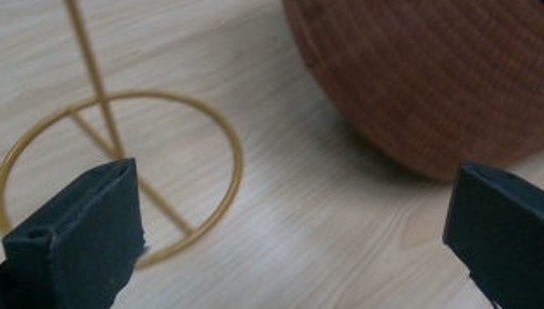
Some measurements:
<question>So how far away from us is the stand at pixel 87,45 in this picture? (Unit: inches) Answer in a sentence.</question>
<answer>From the lens, the stand at pixel 87,45 is about 7.6 inches away.</answer>
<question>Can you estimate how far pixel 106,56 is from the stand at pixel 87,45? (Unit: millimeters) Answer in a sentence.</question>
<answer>From the stand at pixel 87,45 to pixel 106,56 it is 168 millimeters.</answer>
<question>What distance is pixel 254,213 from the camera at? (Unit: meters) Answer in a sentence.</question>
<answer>Pixel 254,213 has a depth from the camera of 0.234 meters.</answer>
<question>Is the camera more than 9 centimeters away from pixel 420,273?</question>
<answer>yes</answer>
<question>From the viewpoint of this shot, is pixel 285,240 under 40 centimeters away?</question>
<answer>yes</answer>
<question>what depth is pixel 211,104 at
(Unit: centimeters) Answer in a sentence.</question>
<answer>Pixel 211,104 has a depth from the camera of 30.6 centimeters.</answer>
